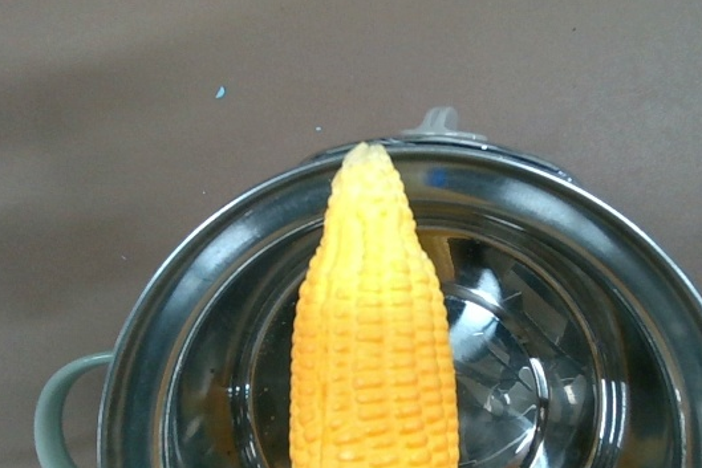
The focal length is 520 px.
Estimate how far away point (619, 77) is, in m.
0.289
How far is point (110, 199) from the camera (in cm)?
31.4
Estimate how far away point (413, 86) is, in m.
0.297
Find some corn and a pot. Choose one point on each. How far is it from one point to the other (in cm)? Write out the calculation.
Corn: at (374, 419), depth: about 11.3 cm
Pot: at (539, 249), depth: about 20.3 cm
Offset in the image plane: about 7.6 cm
Depth offset = 20.3 - 11.3 = 9.0 cm
Distance = sqrt(offset in the image plane^2 + depth offset^2) = sqrt(7.6^2 + 9.0^2) = 11.8 cm
